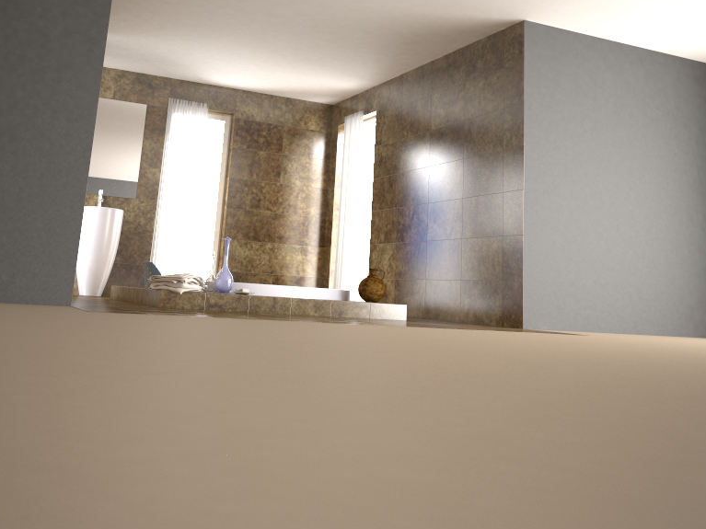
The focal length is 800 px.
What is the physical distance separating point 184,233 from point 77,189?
13.6 ft

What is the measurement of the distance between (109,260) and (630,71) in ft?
17.8

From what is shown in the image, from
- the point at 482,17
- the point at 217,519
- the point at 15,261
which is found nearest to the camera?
the point at 217,519

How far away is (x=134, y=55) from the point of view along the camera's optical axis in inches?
319

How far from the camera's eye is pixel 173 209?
352 inches

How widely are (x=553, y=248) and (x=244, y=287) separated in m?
2.46

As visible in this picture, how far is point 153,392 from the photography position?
4.20 feet

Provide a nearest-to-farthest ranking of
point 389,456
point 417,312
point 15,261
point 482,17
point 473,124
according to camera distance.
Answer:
1. point 389,456
2. point 15,261
3. point 482,17
4. point 473,124
5. point 417,312

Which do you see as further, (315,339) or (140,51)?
(140,51)

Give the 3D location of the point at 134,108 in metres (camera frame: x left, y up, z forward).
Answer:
(2.46, 1.74, 8.76)

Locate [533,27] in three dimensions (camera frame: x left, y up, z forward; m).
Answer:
(-1.52, 1.97, 6.48)

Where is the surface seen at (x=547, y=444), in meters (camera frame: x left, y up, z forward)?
(-0.24, -0.21, 1.05)

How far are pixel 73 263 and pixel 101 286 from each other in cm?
359

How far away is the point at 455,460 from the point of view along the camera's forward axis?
904 mm

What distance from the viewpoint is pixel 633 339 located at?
5.41 metres

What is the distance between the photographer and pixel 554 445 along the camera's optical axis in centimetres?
104

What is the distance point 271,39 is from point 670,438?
6.67m

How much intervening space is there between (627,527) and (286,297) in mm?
5517

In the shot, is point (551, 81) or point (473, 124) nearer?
point (551, 81)

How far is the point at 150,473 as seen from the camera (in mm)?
745

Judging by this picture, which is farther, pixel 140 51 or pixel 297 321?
pixel 140 51

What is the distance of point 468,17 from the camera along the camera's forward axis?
6434 millimetres

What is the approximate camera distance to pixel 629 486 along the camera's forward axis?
32.9 inches
